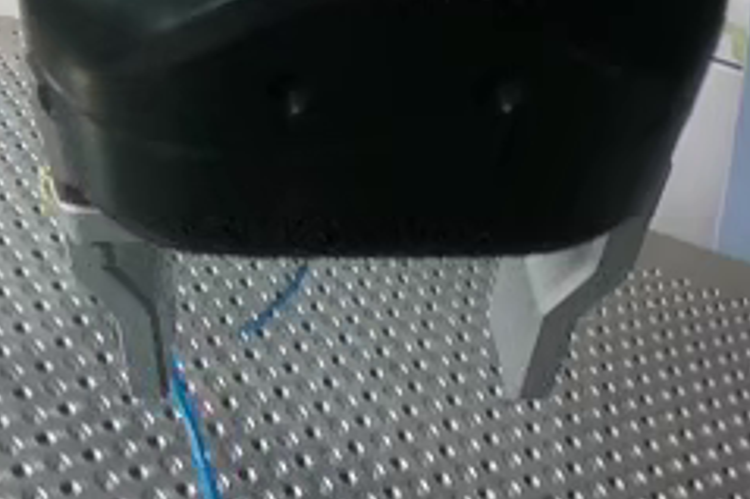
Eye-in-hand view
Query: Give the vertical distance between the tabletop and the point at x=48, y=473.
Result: It's 0.0 cm up.
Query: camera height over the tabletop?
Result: The camera is at 27.3 cm.
